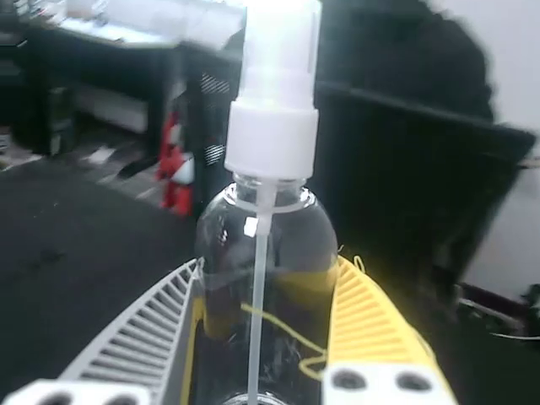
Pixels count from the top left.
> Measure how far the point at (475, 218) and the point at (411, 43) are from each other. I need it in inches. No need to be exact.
11 in
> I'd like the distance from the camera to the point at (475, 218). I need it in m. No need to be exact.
0.51 m
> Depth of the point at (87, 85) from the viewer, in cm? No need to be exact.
209 cm
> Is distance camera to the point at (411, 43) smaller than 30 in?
yes
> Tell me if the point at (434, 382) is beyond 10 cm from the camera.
no
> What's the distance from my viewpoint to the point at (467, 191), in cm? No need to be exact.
51 cm
